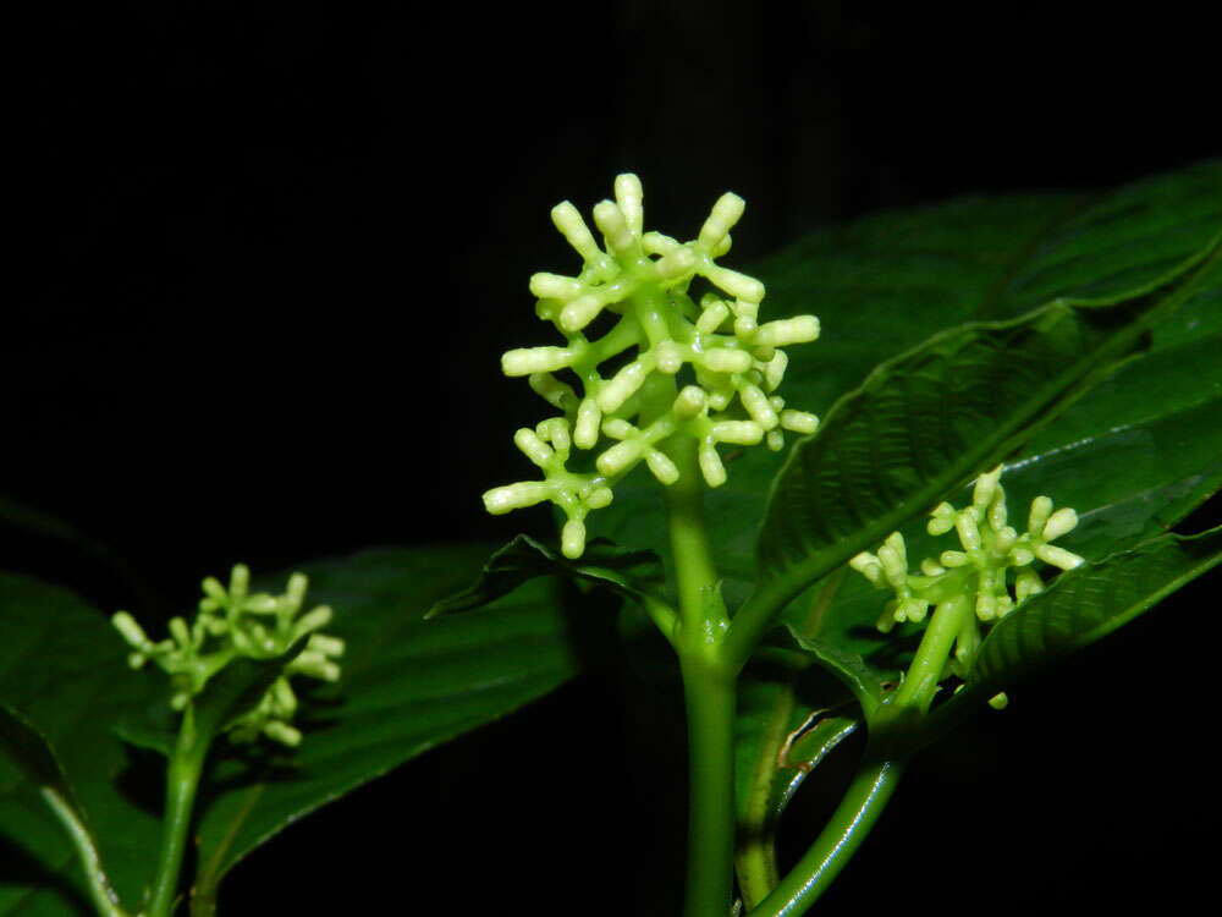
The longest visible dimension of the green stem at (932,654) is 1.2 centimeters.
The Euclidean distance from the green stem at (932,654) to the sprig at (656,361) measures 4.1 centimeters.
The distance from the camera to the green stem at (932,654) comes out to 17.5 centimeters.
